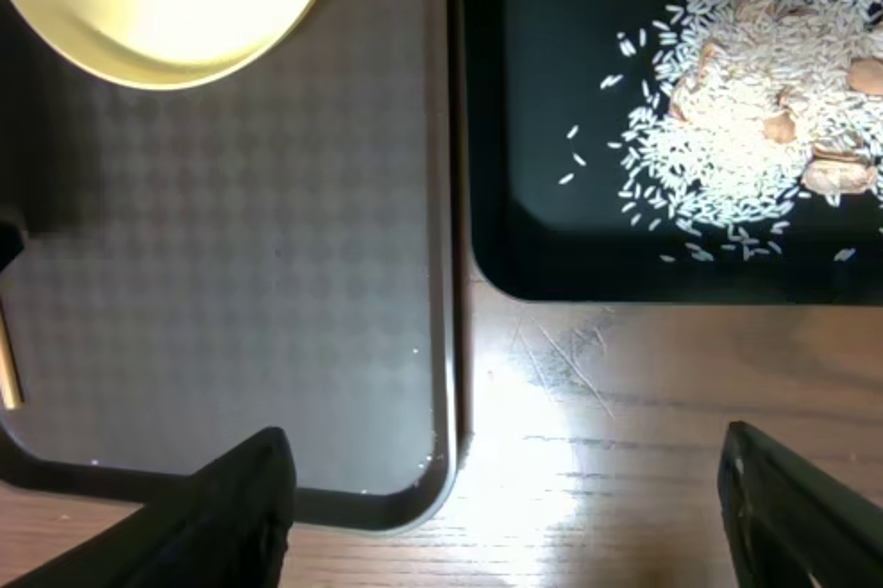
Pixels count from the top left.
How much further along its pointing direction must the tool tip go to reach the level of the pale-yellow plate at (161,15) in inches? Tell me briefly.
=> Still 8.9 inches.
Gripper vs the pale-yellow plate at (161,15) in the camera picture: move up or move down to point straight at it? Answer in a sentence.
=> Move the hand up.
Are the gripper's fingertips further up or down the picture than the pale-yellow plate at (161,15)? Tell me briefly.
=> The gripper's fingertips are further down in the picture.
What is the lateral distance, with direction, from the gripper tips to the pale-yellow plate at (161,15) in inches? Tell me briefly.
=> 6.3 inches to the left, more or less.
